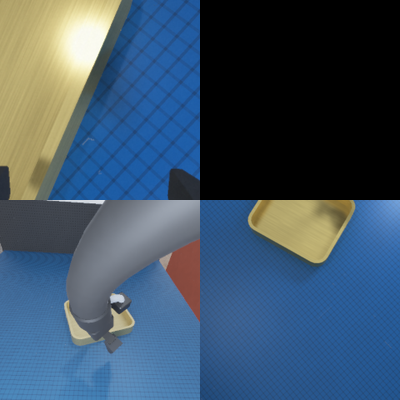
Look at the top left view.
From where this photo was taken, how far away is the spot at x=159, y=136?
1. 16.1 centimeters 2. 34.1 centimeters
1.
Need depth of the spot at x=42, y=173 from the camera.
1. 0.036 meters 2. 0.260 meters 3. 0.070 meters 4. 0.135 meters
4.
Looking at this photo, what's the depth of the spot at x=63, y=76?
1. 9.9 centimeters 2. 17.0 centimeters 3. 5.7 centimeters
2.
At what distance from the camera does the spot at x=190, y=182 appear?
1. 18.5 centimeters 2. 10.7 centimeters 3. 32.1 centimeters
2.
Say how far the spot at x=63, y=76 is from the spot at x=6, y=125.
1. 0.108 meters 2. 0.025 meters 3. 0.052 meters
3.
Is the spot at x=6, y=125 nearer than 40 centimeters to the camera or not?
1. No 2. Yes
2.
